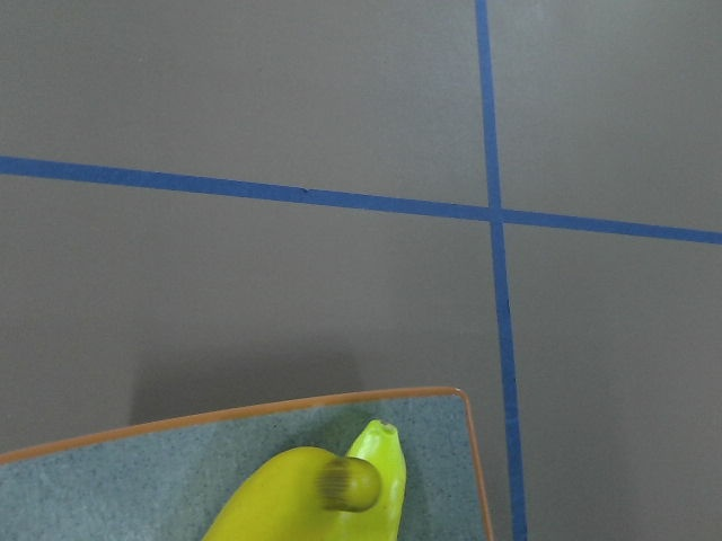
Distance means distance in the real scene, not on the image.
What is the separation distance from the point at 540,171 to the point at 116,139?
285 mm

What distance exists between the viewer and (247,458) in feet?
0.768

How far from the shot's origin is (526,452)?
333mm

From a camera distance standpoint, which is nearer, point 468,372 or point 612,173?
point 468,372

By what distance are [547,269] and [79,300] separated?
0.295 meters

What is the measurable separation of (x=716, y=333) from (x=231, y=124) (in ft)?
1.275

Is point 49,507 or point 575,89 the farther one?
point 575,89

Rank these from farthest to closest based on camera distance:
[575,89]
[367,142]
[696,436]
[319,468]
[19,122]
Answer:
1. [575,89]
2. [696,436]
3. [367,142]
4. [19,122]
5. [319,468]

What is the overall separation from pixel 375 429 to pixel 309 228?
0.451 feet

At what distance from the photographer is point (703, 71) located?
46.4 cm

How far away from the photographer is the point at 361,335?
0.318 m

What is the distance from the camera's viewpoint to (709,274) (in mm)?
413

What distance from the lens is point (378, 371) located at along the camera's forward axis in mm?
316

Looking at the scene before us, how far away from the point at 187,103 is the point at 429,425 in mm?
233

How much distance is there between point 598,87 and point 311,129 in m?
0.245

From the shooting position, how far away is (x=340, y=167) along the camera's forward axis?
33.7cm

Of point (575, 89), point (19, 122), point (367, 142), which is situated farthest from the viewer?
point (575, 89)

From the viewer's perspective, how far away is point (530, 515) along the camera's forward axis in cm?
32.5

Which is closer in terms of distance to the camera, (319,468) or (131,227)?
(319,468)

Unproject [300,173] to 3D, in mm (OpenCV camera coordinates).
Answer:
(-38, -63, 328)

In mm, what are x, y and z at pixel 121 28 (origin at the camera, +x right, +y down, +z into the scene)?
(-144, -147, 314)

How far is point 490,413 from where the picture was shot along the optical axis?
0.331 metres

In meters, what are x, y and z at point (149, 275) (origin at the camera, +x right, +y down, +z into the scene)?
(-0.117, 0.002, 0.289)
